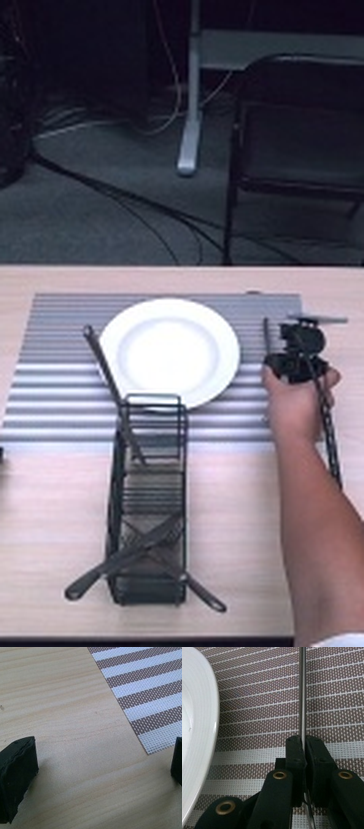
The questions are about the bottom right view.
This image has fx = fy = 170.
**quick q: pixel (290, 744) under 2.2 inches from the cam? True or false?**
False

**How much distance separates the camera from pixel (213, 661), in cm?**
18.8 centimetres

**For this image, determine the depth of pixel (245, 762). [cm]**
12.9 centimetres

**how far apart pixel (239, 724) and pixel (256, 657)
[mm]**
71 millimetres

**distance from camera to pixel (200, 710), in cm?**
12.1 centimetres

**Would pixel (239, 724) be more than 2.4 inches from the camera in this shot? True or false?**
True

